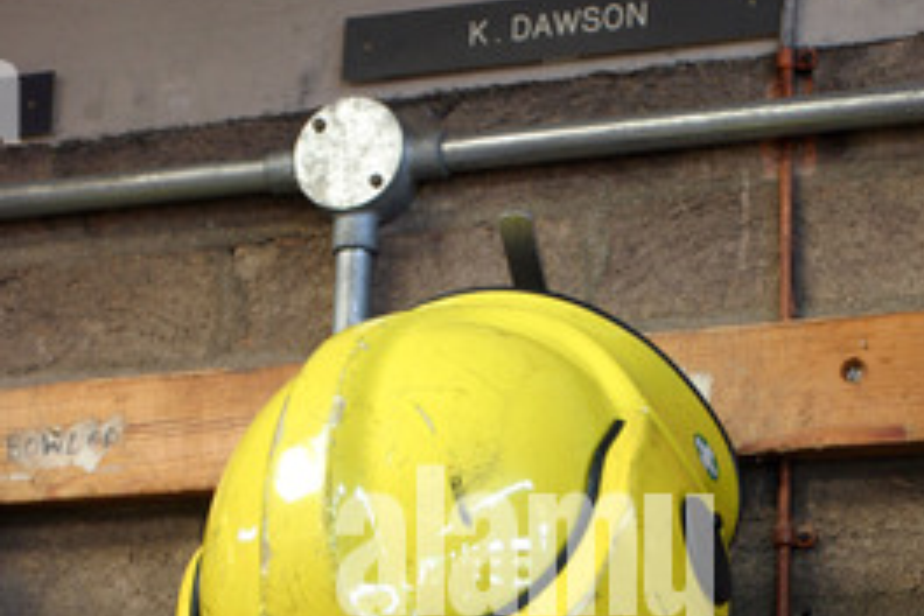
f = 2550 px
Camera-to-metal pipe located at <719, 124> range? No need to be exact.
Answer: approximately 1.4 m
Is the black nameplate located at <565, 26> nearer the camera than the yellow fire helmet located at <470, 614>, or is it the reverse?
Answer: the yellow fire helmet
